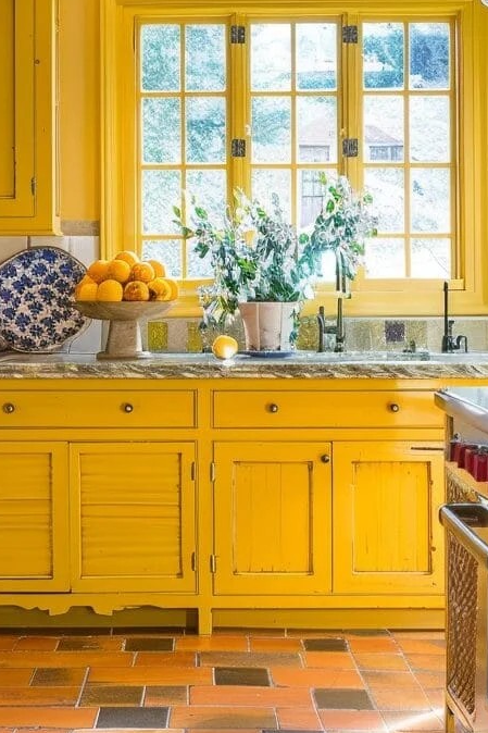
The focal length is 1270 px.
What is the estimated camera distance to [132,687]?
3.80 meters

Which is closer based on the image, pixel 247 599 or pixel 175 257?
pixel 247 599

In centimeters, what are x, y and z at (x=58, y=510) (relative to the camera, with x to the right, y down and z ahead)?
(-64, 50, 435)

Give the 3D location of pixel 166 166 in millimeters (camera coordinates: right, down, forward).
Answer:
(-317, -818, 5199)

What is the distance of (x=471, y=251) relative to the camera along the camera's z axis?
205 inches

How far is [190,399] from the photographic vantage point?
436cm

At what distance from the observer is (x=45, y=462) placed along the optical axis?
435cm

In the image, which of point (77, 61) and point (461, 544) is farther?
point (77, 61)

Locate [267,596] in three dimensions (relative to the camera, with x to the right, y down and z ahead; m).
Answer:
(0.08, 0.80, 4.41)

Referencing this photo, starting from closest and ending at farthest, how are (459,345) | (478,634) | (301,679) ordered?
(478,634) → (301,679) → (459,345)

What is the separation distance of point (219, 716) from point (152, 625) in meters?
1.01

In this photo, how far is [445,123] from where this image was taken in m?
5.25

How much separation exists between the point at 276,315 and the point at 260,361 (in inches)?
11.7

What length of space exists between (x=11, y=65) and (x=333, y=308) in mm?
1585

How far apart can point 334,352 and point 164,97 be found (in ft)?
4.15

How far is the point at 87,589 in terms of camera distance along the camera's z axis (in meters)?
4.38

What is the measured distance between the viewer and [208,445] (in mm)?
4364

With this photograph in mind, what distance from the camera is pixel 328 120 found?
5.21m

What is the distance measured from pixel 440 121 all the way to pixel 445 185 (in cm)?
26

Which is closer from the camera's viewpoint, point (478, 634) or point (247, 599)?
point (478, 634)

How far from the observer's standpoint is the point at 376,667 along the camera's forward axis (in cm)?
403

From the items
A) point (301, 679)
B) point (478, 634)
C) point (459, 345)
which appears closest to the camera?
point (478, 634)

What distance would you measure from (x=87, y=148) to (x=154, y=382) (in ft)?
4.17
